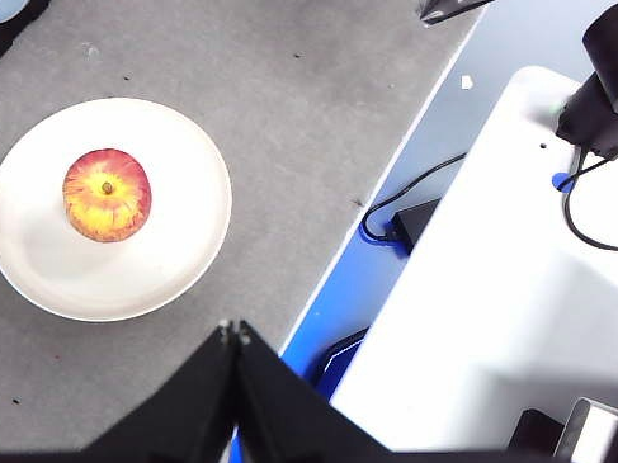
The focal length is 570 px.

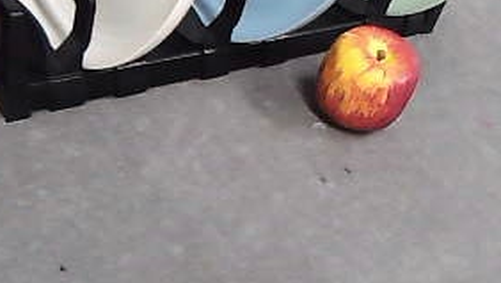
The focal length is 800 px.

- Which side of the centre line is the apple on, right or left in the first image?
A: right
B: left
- B
